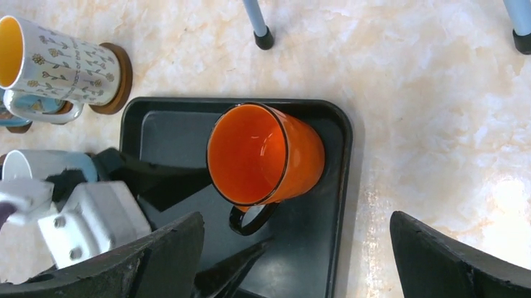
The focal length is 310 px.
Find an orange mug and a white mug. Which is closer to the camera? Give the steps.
Orange mug: pixel (265, 148), depth: about 33.2 cm
White mug: pixel (61, 68), depth: about 38.8 cm
Comparison: 33.2 < 38.8
Closer: orange mug
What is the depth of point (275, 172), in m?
0.332
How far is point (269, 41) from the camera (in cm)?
34.3
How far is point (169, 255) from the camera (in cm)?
10.7
